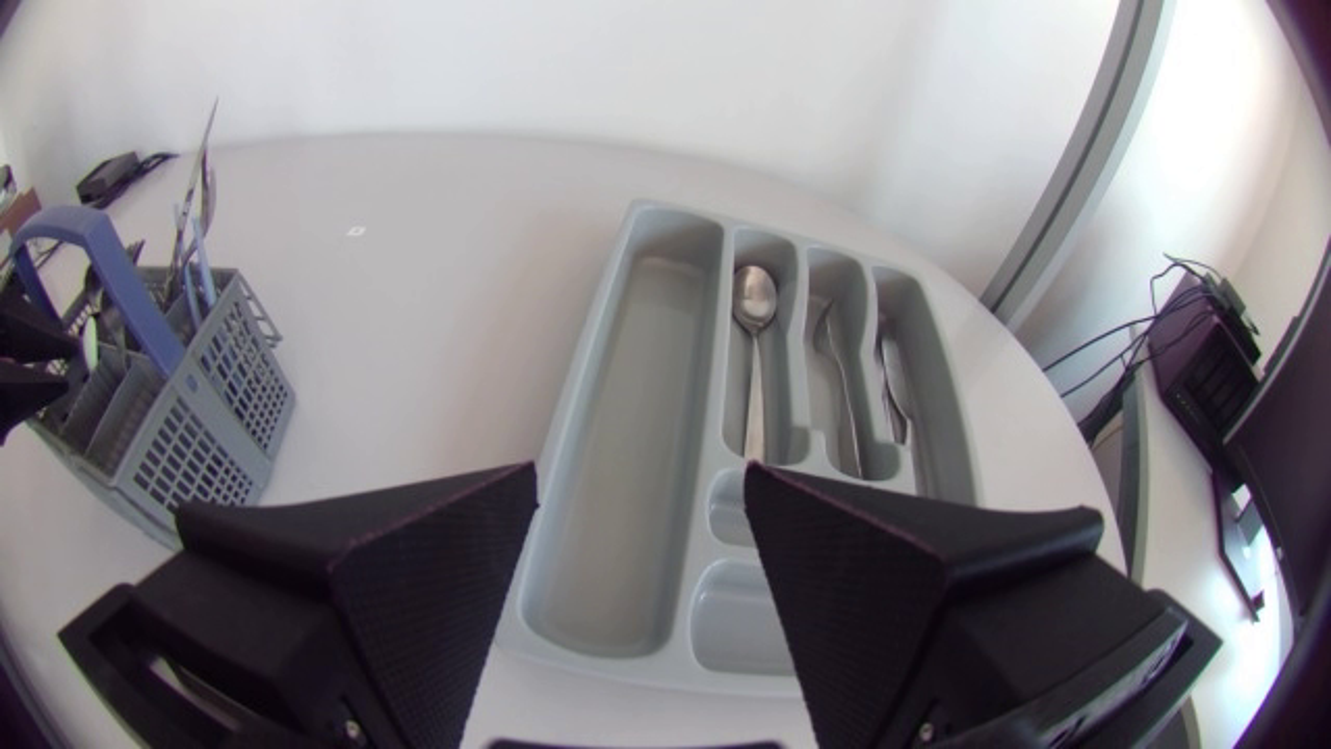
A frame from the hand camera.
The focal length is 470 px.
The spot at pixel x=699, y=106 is 74 mm above the table.
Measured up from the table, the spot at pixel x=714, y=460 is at 47 mm.
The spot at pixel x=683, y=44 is 160 mm above the table.
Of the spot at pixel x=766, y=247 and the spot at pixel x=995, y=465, the spot at pixel x=995, y=465 is lower.
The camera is 263 mm above the table.
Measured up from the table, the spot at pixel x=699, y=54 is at 149 mm.
